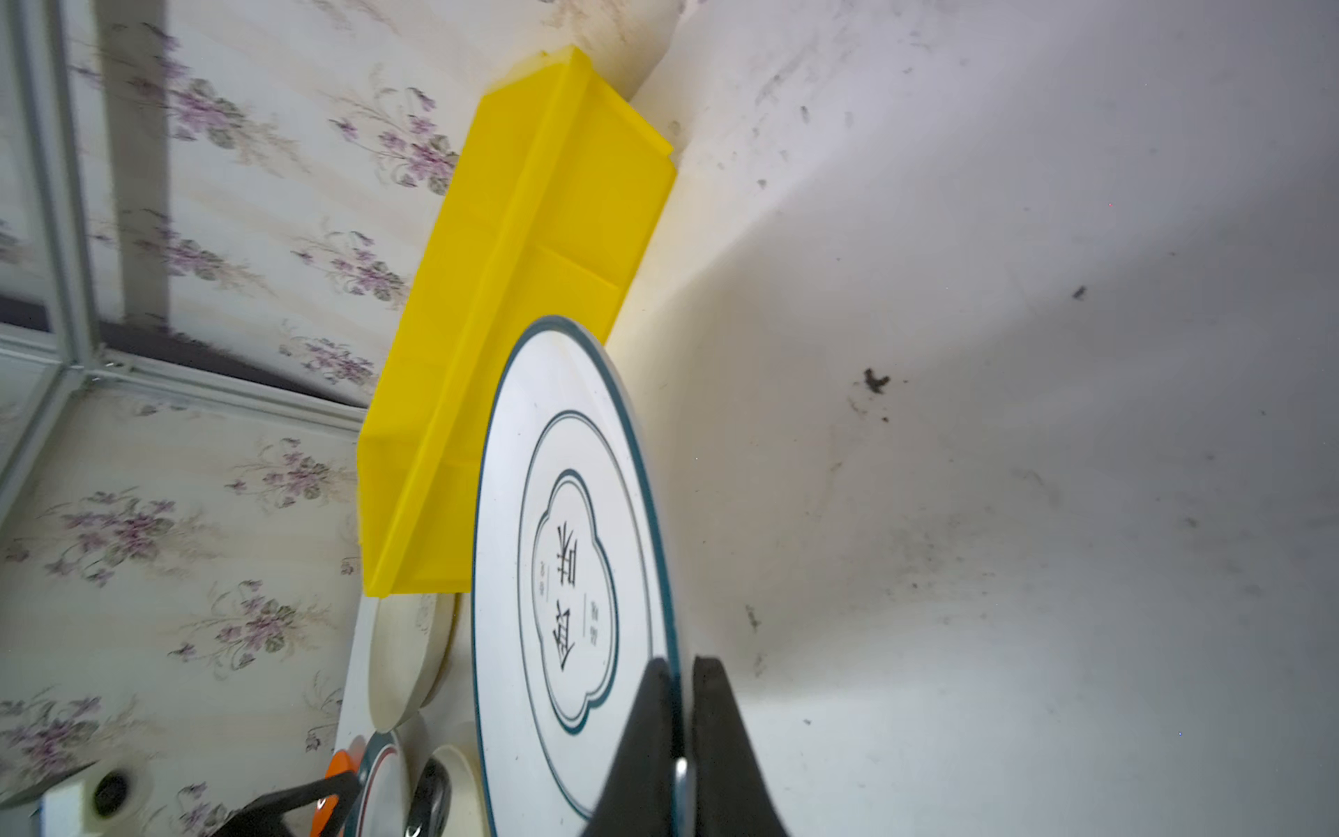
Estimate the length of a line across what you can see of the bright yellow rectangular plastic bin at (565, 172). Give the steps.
True span ~ 34.5 cm
Edges: (405, 592), (600, 79)
Span in the image = sqrt((600 - 405)**2 + (592 - 79)**2) = 549 px
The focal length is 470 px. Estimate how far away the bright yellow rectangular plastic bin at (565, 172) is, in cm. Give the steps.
Depth = focal length * true span / span in the image = 470 * 34.5 / 549 = 29.5 cm
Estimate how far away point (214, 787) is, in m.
0.602
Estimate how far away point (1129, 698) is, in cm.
12.1
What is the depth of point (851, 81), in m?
0.241
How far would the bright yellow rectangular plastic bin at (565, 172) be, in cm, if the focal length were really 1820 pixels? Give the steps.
Depth = focal length * true span / span in the image = 1820 * 34.5 / 549 = 114.4 cm
